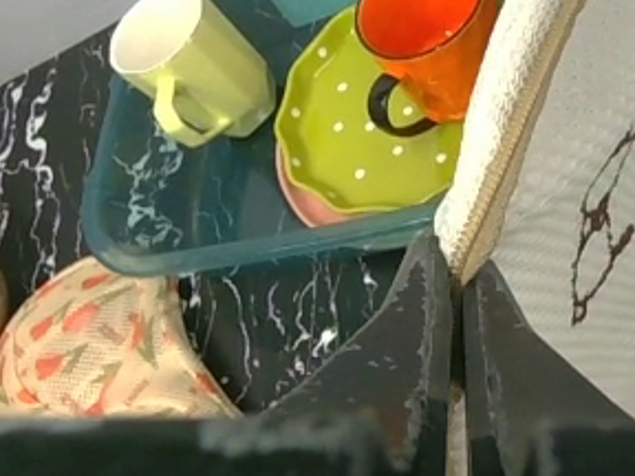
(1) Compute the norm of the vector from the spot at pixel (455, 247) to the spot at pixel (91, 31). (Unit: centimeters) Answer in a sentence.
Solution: Measured point to point, the spot at pixel (455, 247) and the spot at pixel (91, 31) are 82.3 cm apart.
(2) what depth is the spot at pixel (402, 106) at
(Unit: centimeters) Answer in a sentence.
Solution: Seen from the camera, the spot at pixel (402, 106) lies at a depth of 55.2 cm.
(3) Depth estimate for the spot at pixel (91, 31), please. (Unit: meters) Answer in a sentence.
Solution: The distance from the camera to the spot at pixel (91, 31) is 0.885 m.
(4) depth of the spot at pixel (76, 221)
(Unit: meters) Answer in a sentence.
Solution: The distance from the camera to the spot at pixel (76, 221) is 0.780 m.
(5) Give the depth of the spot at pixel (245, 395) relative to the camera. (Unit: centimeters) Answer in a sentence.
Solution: The distance between the lens and the spot at pixel (245, 395) is 61.0 cm.
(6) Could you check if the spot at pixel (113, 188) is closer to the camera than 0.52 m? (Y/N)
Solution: N
